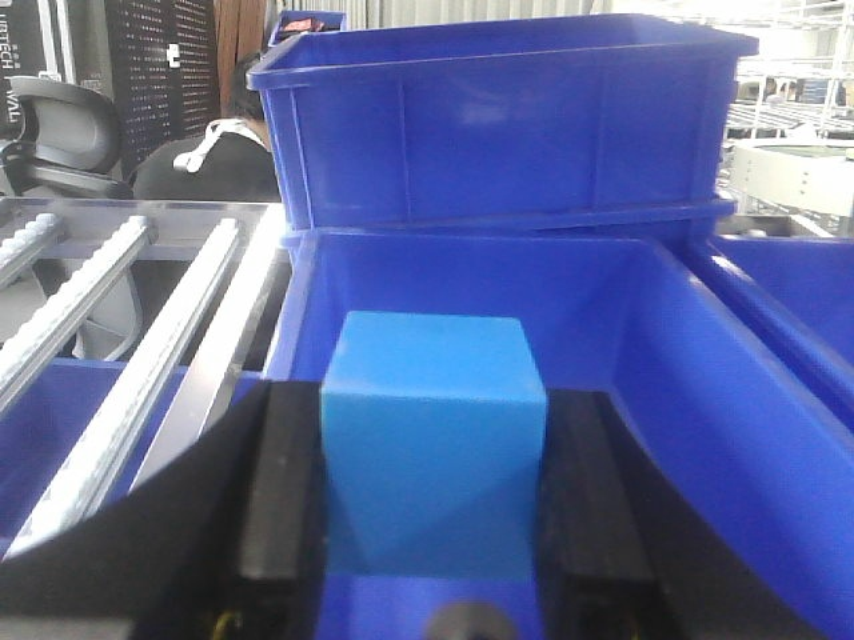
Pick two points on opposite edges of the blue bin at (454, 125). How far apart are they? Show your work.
Physical size ≈ 42.7 cm
Opposite edges: (272, 137), (726, 109)
Apparent size = √((726 − 272)² + (137 − 109)²) = 455 px
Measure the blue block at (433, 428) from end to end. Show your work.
Physical size ≈ 4.6 cm
Opposite edges: (428, 575), (437, 315)
Apparent size = √((437 − 428)² + (575 − 315)²) = 260 px
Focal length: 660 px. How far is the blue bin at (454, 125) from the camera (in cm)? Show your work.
Depth = focal length × physical size ÷ apparent size = 660 × 42.7 ÷ 455 = 61.9 cm
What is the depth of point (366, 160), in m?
0.628
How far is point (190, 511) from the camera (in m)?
0.078
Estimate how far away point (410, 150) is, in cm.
62.4
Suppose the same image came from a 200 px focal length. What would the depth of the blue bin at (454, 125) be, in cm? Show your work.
Depth = focal length × physical size ÷ apparent size = 200 × 42.7 ÷ 455 = 18.8 cm
